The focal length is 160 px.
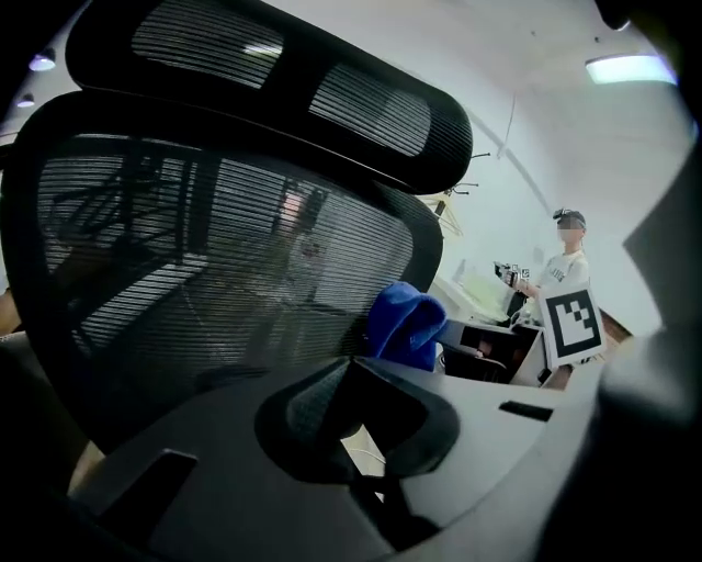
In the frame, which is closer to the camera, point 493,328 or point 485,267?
point 493,328

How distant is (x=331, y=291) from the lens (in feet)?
0.584

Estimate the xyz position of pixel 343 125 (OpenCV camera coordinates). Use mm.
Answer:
(-4, -130, 111)

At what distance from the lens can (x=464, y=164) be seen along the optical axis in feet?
0.439

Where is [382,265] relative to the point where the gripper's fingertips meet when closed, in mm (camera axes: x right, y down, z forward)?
(33, -70, 92)

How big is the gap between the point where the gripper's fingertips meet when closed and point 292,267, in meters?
0.096

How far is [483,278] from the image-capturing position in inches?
59.51

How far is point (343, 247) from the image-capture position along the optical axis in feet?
0.559

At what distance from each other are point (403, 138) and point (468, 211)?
1.520 metres

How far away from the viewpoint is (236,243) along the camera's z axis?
118 millimetres

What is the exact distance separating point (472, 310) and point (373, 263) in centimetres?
111.3

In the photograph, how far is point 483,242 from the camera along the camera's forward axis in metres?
1.330

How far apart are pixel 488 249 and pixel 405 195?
1.793 metres

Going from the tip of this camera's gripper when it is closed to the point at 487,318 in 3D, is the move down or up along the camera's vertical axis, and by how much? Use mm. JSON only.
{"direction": "down", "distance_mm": 233}

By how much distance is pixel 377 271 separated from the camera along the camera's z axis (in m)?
0.202

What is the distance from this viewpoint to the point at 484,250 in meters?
1.371

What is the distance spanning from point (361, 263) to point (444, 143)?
0.160m

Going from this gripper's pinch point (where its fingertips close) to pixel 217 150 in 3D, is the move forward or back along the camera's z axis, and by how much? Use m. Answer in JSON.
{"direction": "back", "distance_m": 0.024}

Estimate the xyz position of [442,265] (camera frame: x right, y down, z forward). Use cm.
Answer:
(85.0, -11.8, 138.8)

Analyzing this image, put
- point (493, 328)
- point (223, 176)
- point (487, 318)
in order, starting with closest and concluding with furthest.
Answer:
point (223, 176) → point (493, 328) → point (487, 318)

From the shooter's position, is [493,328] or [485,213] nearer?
[493,328]

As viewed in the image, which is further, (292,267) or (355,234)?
(355,234)

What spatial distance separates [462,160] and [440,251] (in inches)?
5.55

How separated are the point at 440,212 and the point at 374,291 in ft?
3.577

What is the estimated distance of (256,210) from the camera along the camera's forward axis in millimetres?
119

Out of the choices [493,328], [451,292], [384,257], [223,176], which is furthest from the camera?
[451,292]

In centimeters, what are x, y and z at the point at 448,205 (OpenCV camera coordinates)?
(65.2, -47.7, 94.8)
